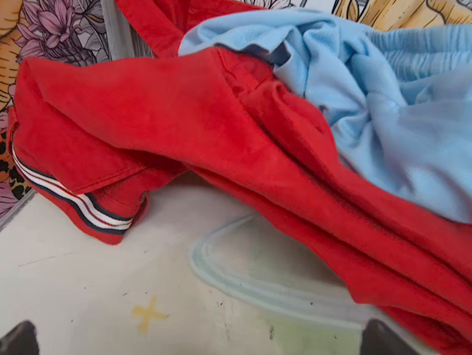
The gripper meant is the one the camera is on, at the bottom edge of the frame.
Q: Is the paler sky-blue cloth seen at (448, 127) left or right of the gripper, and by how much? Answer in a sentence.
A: The horizontal offset in the image from the tool tip to the paler sky-blue cloth seen at (448, 127) is 10.3 centimetres to the right.
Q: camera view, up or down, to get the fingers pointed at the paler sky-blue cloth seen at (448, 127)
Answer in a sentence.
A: In image space, the end effector points at the paler sky-blue cloth seen at (448, 127) after moving up.
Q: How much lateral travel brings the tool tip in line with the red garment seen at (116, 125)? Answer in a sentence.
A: The side offset from the fingertips to the red garment seen at (116, 125) works out to 4.6 centimetres to the left.
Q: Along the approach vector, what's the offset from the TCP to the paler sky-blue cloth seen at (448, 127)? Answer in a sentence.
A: Depth-wise, along the approach, the paler sky-blue cloth seen at (448, 127) lies in front of the fingers by 6.3 centimetres.
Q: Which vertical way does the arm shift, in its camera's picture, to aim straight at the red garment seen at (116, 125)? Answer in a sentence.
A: To be aimed dead at the red garment seen at (116, 125), I should move in my camera view up.
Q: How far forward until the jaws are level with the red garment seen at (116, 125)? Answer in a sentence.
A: Only counting the approach direction, the red garment seen at (116, 125) is forward of the fingertip plane by 11.0 centimetres.
